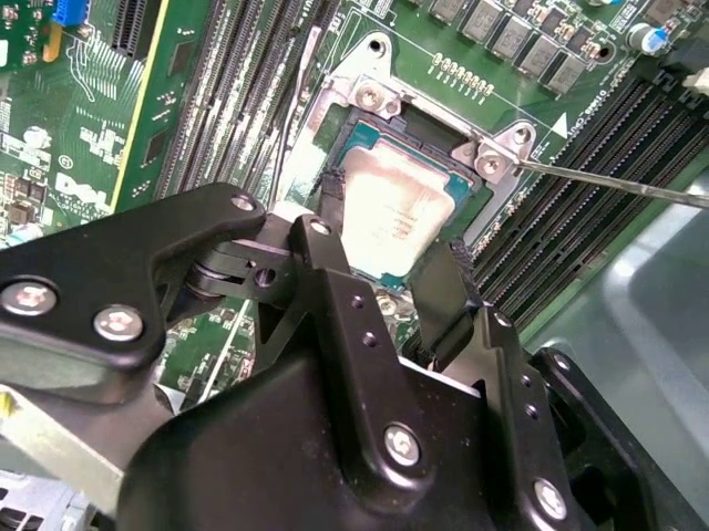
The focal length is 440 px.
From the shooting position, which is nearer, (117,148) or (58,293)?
(58,293)

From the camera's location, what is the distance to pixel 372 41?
0.135 meters

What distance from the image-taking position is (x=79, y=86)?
0.146 m

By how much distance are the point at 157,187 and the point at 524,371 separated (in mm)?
134

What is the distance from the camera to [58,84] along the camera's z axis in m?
0.146

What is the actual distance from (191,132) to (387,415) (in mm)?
122

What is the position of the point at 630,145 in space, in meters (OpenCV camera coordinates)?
(0.092, -0.039, 0.144)

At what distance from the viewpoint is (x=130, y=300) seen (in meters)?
0.068

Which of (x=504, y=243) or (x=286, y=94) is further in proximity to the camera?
(x=504, y=243)

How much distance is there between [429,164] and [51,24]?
121 millimetres

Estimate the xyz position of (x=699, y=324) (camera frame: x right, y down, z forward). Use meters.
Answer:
(0.107, 0.019, 0.134)

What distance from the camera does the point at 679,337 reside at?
13.7cm

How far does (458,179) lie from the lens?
0.498 feet

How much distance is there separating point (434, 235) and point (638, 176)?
7.2 cm

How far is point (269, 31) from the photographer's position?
0.435 ft

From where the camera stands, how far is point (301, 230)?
0.111 metres

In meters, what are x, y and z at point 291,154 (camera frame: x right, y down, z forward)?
(-0.021, -0.038, 0.154)

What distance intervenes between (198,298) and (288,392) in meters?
0.050

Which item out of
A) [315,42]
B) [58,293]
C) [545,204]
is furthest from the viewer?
[545,204]

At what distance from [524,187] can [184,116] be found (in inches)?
4.72

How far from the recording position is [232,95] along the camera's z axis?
0.143 metres

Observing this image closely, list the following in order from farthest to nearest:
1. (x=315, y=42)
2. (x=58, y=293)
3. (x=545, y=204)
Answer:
(x=545, y=204)
(x=315, y=42)
(x=58, y=293)

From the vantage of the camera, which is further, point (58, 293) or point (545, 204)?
point (545, 204)
